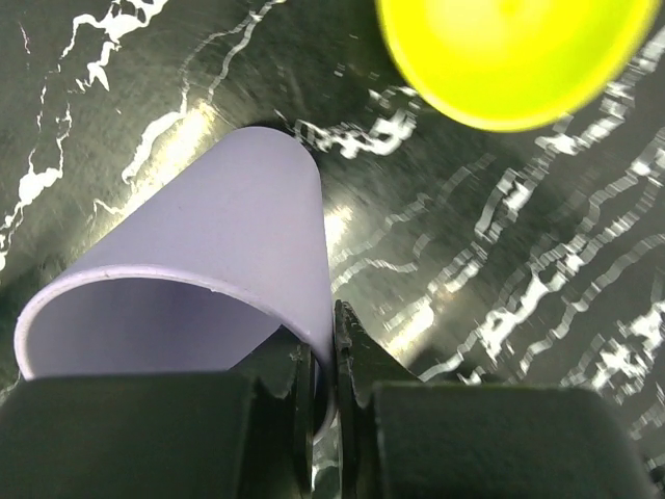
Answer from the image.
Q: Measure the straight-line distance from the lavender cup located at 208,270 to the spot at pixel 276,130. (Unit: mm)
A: ~140 mm.
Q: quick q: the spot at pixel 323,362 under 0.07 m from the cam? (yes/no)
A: No.
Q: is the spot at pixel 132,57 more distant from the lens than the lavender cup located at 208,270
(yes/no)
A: Yes.
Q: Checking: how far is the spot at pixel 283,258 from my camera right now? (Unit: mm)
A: ~121 mm.
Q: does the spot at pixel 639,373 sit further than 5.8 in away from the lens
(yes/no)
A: Yes.
